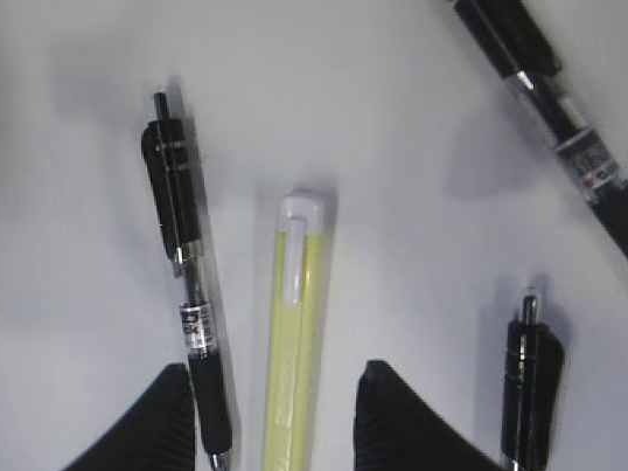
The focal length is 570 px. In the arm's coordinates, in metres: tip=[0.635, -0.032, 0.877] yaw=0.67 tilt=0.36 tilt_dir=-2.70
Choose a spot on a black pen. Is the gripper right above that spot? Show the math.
Black pen: at (164, 143)
Spot straight below the gripper: (349, 257)
Gap right in the picture ≈ -0.064 m
Gap up in the picture ≈ 0.035 m
Picture right, in the arm's axes = (cos(yaw), sin(yaw)) = (cos(0.67), sin(0.67)) = (0.784, 0.621)
Picture up, in the arm's axes = (-sin(yaw), cos(yaw)) = (-0.621, 0.784)
Move = gap right × picture right + gap up × picture up = -0.064 × (0.784, 0.621) + 0.035 × (-0.621, 0.784) = (-0.072, -0.012) m
New position = tip + move = (0.635, -0.032) + (-0.072, -0.012) = (0.563, -0.044) m
Distance to move = √((-0.072)² + (-0.012)²) = 0.073 m
Lined up (within 0.02 m)? 0.073 ≥ 0.02, so no
